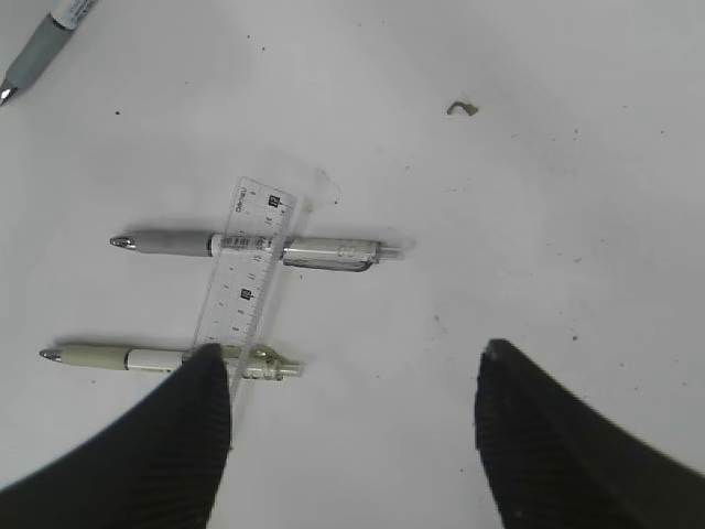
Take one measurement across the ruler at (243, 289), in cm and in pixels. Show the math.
Real span ≈ 3.0 cm
Edge pixels: (210, 279), (266, 296)
Span in the image = √((266 − 210)² + (296 − 279)²) = 59 px
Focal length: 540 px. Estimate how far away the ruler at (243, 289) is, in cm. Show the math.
Distance = focal length × real span / span in the image = 540 × 3.0 / 59 = 27.5 cm
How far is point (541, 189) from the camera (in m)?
0.244
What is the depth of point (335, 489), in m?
0.303
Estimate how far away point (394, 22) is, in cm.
23.7
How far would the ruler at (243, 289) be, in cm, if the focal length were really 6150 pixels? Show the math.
Distance = focal length × real span / span in the image = 6150 × 3.0 / 59 = 312.7 cm
